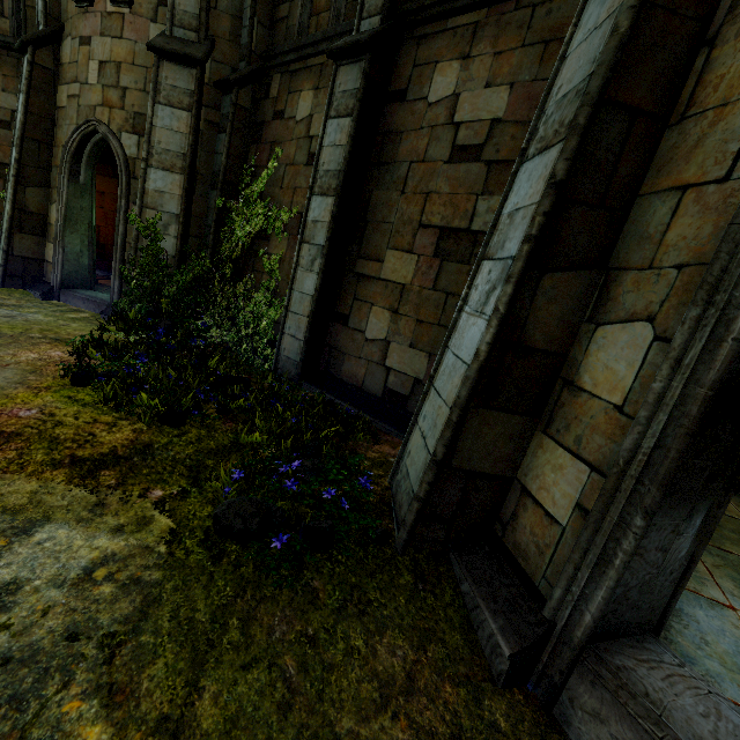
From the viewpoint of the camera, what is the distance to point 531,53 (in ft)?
14.5

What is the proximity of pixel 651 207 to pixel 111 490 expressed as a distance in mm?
4392

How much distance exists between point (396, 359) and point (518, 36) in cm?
430

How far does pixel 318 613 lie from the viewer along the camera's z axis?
2402 mm

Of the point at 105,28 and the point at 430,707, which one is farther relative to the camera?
the point at 105,28

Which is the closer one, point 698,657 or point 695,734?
point 695,734

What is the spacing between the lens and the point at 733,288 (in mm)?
1807

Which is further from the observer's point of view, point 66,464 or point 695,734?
point 66,464

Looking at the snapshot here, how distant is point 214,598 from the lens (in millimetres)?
2293

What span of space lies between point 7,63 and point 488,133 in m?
13.0

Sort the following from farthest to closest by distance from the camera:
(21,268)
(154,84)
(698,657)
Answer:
(21,268) > (154,84) > (698,657)

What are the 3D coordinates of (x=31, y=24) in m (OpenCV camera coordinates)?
(-8.73, -8.91, 9.55)

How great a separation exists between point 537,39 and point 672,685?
617 centimetres

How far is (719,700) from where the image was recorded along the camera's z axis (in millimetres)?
2098

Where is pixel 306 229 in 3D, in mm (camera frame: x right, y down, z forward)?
(-1040, -2318, 6105)

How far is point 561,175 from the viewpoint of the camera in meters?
2.32

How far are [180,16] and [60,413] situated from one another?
26.1ft

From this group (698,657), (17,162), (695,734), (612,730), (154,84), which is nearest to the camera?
(695,734)

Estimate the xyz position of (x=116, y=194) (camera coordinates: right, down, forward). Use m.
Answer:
(-9.49, -6.55, 13.84)

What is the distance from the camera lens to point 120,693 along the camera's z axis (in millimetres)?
1776

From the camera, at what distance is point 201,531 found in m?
2.73

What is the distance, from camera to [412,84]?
5480mm

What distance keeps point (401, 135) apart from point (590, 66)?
3.68 m
